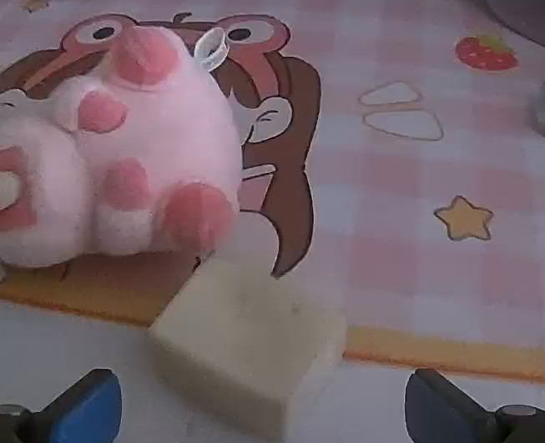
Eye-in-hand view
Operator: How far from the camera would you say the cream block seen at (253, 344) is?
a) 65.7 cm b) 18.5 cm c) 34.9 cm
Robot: b
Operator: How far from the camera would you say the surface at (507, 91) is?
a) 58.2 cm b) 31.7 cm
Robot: b
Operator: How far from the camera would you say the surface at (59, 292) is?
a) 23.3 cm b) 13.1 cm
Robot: a
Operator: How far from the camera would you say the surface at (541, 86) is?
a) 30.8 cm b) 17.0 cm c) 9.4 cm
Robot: a
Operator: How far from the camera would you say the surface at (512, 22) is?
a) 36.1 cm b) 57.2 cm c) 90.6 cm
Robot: a
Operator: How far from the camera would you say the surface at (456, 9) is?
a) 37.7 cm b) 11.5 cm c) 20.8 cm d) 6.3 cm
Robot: a
